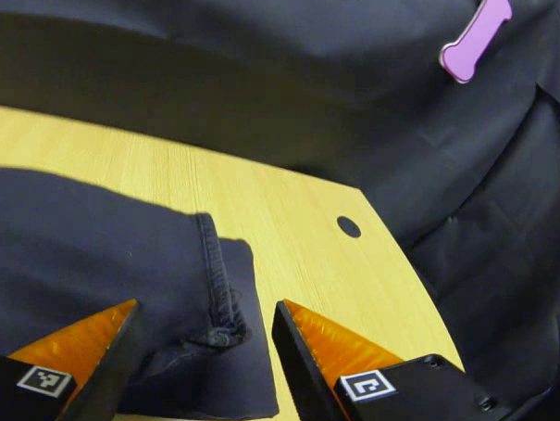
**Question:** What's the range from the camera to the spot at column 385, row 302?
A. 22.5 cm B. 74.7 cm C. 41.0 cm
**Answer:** C.

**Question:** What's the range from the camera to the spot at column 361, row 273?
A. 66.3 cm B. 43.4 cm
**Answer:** B.

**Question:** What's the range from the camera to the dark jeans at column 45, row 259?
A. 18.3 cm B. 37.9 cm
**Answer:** A.

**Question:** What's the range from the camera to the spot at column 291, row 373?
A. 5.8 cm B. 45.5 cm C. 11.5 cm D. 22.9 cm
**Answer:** C.

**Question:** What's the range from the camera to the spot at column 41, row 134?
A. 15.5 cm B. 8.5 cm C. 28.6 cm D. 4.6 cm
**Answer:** C.

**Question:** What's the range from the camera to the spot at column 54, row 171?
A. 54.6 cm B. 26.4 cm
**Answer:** B.

